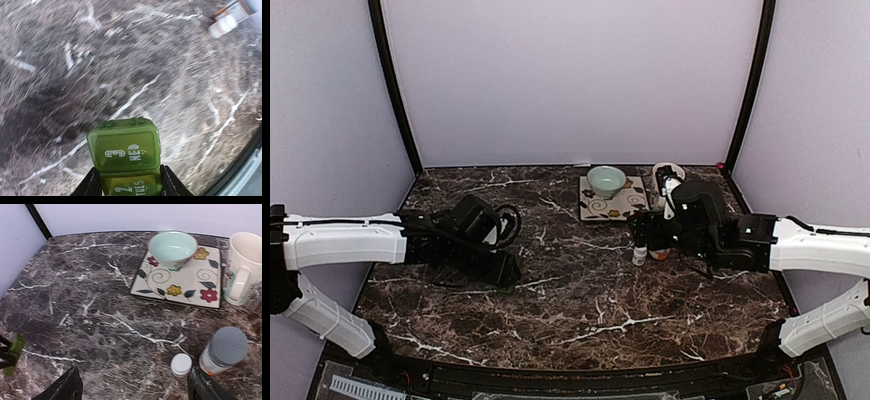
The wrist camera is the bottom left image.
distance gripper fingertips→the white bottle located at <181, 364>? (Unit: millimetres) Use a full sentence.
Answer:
The Euclidean distance from the gripper fingertips to the white bottle located at <181, 364> is 150 mm.
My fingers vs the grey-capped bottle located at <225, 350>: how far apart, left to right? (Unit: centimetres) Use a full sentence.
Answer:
Compared with the fingertips, the grey-capped bottle located at <225, 350> sits off to the side by 11.1 cm to the right.
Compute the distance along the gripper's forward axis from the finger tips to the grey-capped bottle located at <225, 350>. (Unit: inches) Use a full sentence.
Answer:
The remaining forward travel before the fingers are even with the grey-capped bottle located at <225, 350> is 2.4 in.
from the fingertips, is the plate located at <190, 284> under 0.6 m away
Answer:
yes
